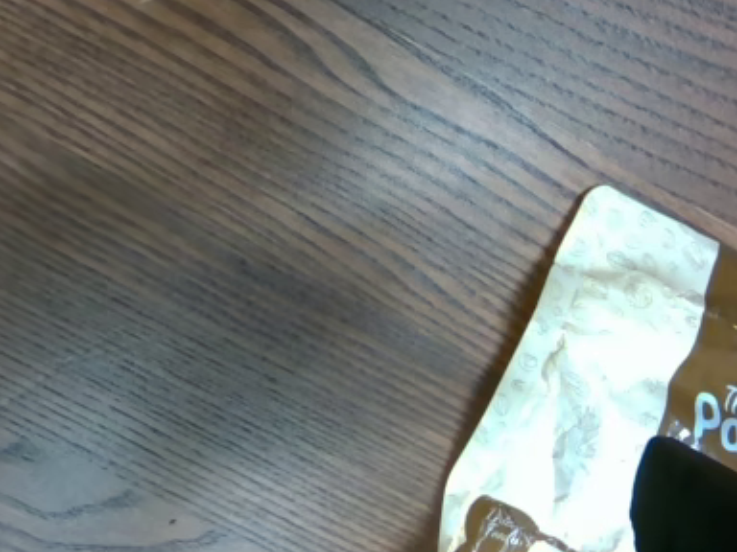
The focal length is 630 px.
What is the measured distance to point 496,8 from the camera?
17.9 cm

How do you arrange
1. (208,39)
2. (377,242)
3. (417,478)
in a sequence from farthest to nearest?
(417,478) > (377,242) > (208,39)

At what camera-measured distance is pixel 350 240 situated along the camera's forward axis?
0.619 feet

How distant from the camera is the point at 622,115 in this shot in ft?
0.626

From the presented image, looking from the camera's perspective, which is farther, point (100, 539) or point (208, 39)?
point (100, 539)

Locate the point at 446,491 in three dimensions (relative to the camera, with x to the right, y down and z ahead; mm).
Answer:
(24, 69, 208)

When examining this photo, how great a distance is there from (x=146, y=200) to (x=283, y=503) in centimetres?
10.8

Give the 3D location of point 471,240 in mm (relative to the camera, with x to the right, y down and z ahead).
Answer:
(30, -11, 194)

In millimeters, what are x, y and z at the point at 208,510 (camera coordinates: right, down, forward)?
(-53, 78, 204)

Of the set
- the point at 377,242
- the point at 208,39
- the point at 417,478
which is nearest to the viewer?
the point at 208,39

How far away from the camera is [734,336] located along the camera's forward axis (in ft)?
0.647

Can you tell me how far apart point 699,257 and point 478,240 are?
6.6cm

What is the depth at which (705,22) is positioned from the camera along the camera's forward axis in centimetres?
18.8

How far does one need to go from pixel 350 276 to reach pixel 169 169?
63 millimetres

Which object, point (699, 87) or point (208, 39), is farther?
point (699, 87)

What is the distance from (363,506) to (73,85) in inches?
6.32

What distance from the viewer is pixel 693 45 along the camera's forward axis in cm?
18.9

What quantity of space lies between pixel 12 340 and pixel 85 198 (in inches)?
2.01

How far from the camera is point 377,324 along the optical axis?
196mm

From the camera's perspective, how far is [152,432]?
195 mm

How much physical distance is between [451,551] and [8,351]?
0.155 m

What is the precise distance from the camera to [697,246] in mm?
200

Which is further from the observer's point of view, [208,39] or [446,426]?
[446,426]
